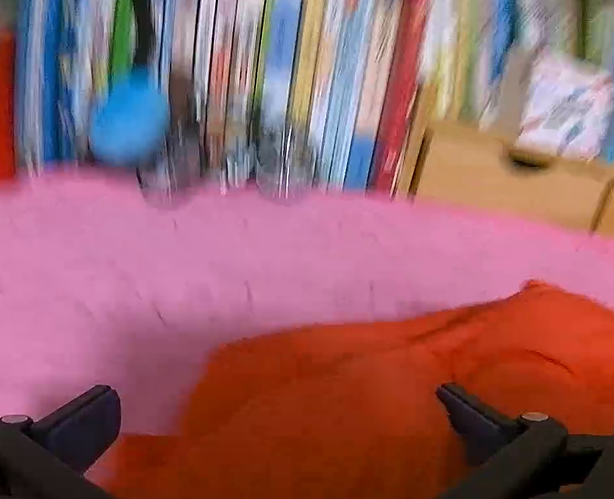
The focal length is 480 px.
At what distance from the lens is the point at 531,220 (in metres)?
0.48

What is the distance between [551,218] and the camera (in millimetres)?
478

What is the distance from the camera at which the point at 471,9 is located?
1.433 feet

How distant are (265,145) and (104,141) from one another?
147mm

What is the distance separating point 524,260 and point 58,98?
43.5 cm

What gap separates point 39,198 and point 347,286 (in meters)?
0.26

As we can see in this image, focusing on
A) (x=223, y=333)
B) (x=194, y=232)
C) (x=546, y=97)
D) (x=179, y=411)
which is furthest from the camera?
(x=546, y=97)

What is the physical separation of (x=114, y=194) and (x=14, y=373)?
0.21m

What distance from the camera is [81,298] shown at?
26.1 cm

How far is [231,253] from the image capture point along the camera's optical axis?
0.34 meters

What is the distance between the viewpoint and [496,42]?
45.4 centimetres

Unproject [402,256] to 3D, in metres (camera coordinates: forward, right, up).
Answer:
(0.376, 0.075, -0.005)

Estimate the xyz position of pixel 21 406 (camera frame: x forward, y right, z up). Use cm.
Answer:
(18.4, -13.0, -7.1)

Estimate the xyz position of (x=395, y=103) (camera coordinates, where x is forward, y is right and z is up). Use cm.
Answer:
(42.7, 8.2, 13.5)

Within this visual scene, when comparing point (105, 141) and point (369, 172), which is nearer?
point (105, 141)

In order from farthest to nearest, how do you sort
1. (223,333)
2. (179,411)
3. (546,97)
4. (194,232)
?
(546,97) → (194,232) → (223,333) → (179,411)

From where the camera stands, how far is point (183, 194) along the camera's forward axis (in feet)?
1.31

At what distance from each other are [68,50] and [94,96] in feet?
0.16

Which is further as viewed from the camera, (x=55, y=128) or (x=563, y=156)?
(x=563, y=156)

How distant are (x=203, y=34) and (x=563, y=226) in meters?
0.42

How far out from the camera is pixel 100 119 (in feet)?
1.16

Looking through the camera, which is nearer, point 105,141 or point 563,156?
point 105,141

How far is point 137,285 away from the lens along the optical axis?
0.930 feet
